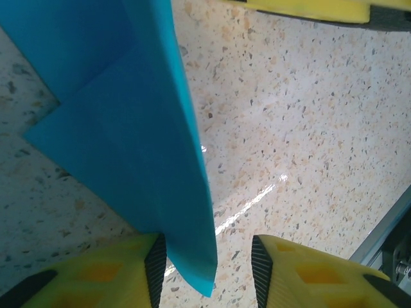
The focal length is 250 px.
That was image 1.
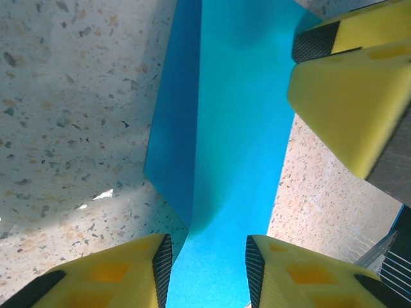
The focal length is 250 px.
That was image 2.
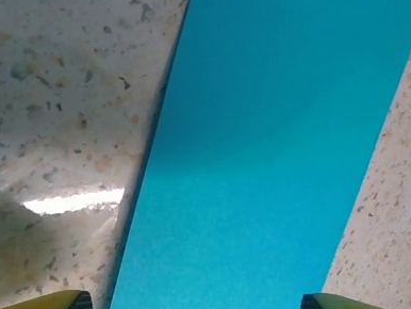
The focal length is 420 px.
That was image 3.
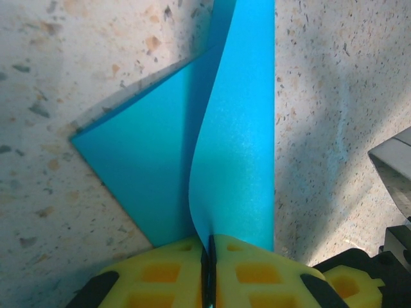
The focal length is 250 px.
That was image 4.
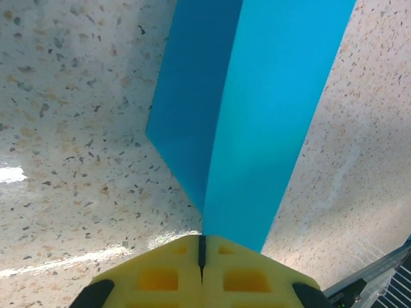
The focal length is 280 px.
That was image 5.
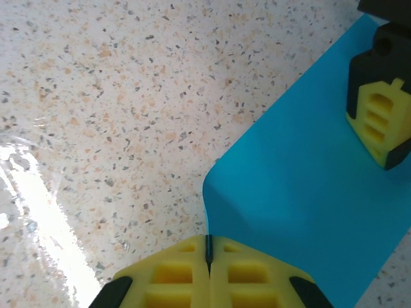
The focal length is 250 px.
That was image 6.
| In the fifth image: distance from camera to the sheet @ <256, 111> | 9.7 cm |
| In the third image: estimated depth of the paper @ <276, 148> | 12.9 cm |
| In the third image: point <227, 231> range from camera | 13.0 cm |
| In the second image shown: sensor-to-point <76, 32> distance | 7.6 cm |
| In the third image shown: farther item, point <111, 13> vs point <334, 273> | point <334, 273> |
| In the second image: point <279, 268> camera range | 6.4 cm |
